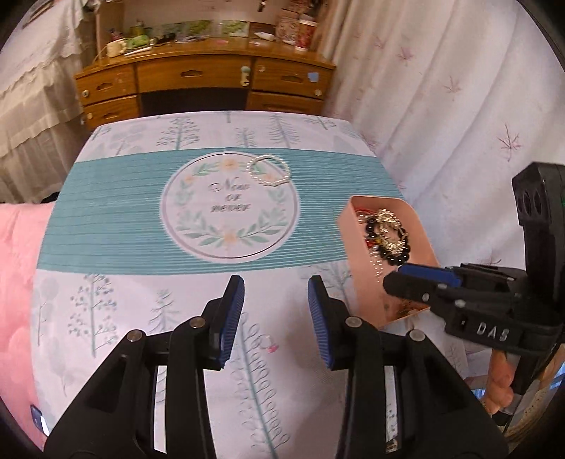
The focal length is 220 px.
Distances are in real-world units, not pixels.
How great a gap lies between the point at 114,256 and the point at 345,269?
30.5 centimetres

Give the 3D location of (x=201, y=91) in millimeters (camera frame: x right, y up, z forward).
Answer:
(-317, 545, 752)

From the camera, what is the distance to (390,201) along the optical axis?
30.8cm

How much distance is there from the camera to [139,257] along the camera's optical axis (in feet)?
0.746

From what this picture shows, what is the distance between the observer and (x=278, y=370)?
0.188 metres

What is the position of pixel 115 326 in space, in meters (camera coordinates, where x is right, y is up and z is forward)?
(-0.183, -0.118, 0.173)

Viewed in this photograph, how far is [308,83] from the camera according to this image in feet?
2.604

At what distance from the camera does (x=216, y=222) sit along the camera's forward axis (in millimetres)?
277

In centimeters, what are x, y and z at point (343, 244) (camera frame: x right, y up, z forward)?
(9.2, -3.2, 29.3)

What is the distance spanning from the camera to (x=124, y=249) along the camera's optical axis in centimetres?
22.8

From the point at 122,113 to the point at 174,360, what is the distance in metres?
1.088

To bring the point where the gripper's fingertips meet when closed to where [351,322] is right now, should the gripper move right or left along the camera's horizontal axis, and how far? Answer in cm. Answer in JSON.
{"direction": "right", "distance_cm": 3.0}

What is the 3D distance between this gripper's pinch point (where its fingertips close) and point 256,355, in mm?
124

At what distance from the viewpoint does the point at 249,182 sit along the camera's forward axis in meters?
0.327

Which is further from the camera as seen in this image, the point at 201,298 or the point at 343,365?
the point at 201,298

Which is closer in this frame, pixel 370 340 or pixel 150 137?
pixel 370 340

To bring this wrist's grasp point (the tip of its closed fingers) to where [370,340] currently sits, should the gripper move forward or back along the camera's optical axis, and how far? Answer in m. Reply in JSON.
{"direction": "back", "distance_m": 0.064}

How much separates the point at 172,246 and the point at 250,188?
14.3 cm

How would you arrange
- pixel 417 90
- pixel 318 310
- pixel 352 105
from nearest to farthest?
pixel 318 310, pixel 417 90, pixel 352 105

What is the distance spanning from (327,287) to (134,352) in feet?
0.755

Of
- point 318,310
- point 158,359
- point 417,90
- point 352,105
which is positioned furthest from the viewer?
point 352,105

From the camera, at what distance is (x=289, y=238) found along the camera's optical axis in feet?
0.930

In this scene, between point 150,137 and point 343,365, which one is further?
point 150,137

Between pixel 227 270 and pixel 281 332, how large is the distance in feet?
0.304

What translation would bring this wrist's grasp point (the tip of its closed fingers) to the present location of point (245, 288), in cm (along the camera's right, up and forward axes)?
(-3.5, -4.0, 10.4)

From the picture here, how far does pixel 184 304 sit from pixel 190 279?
0.031 m

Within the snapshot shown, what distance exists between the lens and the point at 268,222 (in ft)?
0.958
